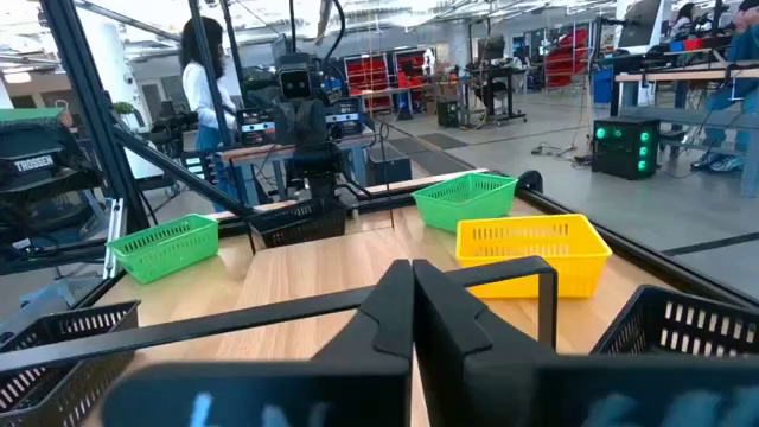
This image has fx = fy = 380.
To slide the black basket at pixel (45, 408) to the horizontal centre of the photo, which way should it move, right or left?
A) left
B) right
Answer: B)
Tapping the yellow basket at pixel (560, 237) on its right edge sends it which way, toward the centre or away from the centre of the image?
A) toward the centre
B) away from the centre
Answer: A)
